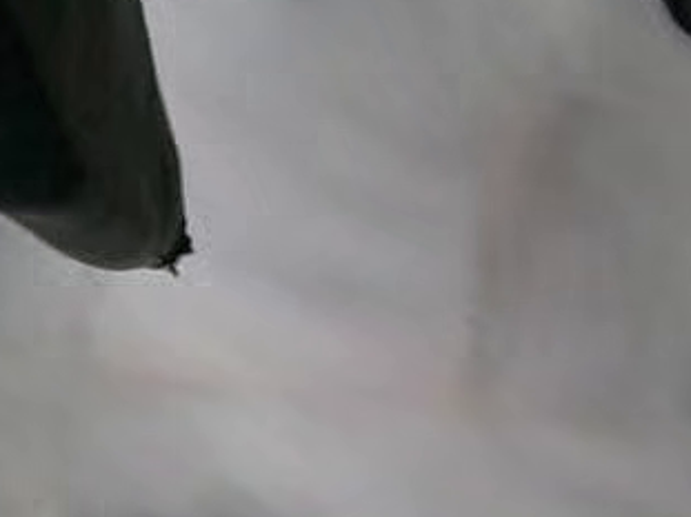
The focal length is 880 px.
Operator: What's the z-distance of the spot at pixel (527, 29) from the camera?
1) 0.616 m
2) 0.147 m
3) 0.301 m
Robot: 1
Operator: Need depth of the spot at pixel (132, 245) from the camera.
1) 0.064 m
2) 0.043 m
3) 0.097 m
Robot: 3
Operator: distance between the spot at pixel (527, 29) and the spot at pixel (489, 360)?
1) 0.080 m
2) 0.113 m
3) 0.230 m
4) 0.162 m
Robot: 3
Operator: Estimate the distance between the camera and the spot at pixel (325, 9).
1) 1.290 m
2) 0.597 m
Robot: 2
Operator: What's the distance between the spot at pixel (132, 245) and the spot at pixel (325, 9)?
1) 0.789 m
2) 0.233 m
3) 0.525 m
4) 0.350 m
Robot: 3
Operator: What's the distance from my viewpoint to the spot at pixel (443, 236)?
1) 0.284 m
2) 0.614 m
Robot: 2
